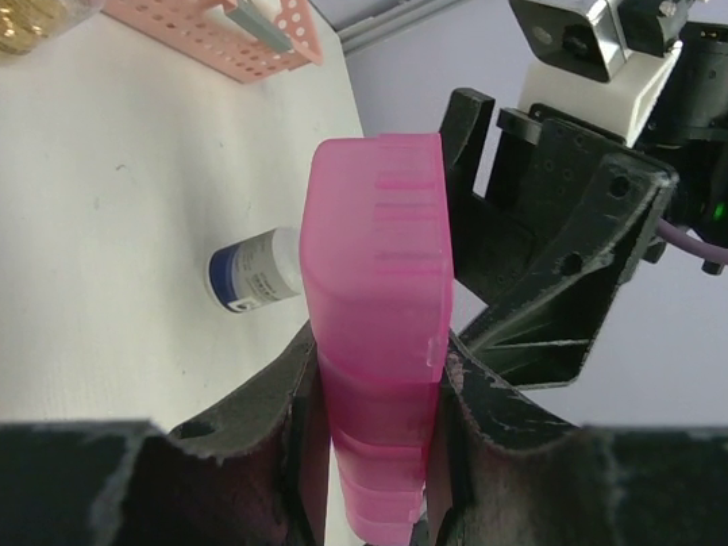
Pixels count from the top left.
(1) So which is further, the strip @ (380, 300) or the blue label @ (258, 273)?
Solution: the blue label
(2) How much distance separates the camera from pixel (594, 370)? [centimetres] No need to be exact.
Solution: 74 centimetres
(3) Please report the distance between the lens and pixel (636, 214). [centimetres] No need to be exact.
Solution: 18 centimetres
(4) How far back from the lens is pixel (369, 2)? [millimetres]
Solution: 869 millimetres
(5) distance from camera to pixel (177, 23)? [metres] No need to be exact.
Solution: 0.39 metres
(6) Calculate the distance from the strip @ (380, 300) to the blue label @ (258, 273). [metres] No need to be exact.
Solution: 0.29 metres
